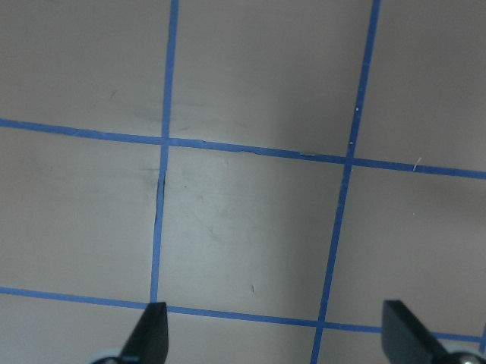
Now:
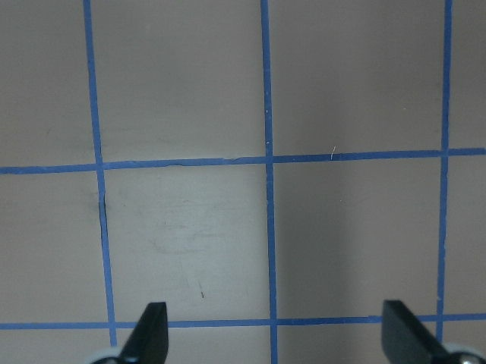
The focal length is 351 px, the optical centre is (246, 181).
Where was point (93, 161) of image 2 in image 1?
[159, 135]
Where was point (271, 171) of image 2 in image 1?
[348, 173]
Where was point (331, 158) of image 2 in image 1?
[414, 169]
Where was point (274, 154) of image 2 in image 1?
[355, 156]
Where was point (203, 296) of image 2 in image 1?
[253, 291]
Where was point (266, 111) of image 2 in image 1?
[356, 109]
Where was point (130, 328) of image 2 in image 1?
[172, 312]
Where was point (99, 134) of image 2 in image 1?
[169, 106]
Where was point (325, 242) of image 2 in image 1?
[389, 253]
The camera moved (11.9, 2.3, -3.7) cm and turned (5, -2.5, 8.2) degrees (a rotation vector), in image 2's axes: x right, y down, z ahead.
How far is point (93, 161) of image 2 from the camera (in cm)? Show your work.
In image 1: (159, 135)
Lens distortion: small
With the camera's turn undone = (159, 135) rotated by (-5, 2.5, -8.2) degrees = (172, 178)
Shift in x = 172 - 93 = 79 px
Pixels from centre = 172 - 246 = -74 px
Depth = (focal length * move right - pixels from centre * move ahead) / shift = (351 * 11.9 - (-74) * (-3.7)) / 79 = (4176.9 - 273.8) / 79 = 3903.1 / 79 = 49.4 cm
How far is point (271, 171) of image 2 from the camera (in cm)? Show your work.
In image 1: (348, 173)
Lens distortion: small
With the camera's turn undone = (348, 173) rotated by (-5, 2.5, -8.2) degrees = (365, 188)
Shift in x = 365 - 271 = 94 px
Pixels from centre = 365 - 246 = 119 px
Depth = (focal length * move right - pixels from centre * move ahead) / shift = (351 * 11.9 - 119 * (-3.7)) / 94 = (4176.9 - (-440.3)) / 94 = 4617.2 / 94 = 49.1 cm
